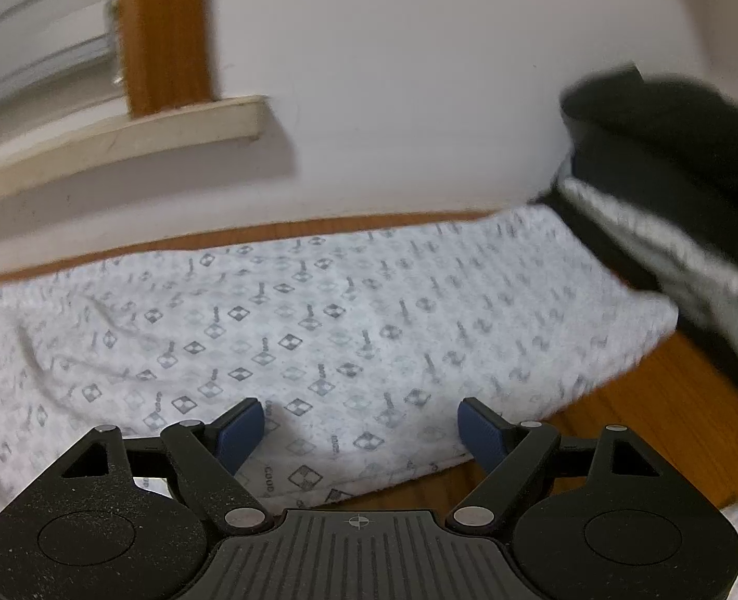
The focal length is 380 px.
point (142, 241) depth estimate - 29.4 centimetres
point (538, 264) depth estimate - 26.5 centimetres
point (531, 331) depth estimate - 20.3 centimetres
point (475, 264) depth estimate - 26.1 centimetres
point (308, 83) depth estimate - 27.1 centimetres
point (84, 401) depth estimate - 15.1 centimetres
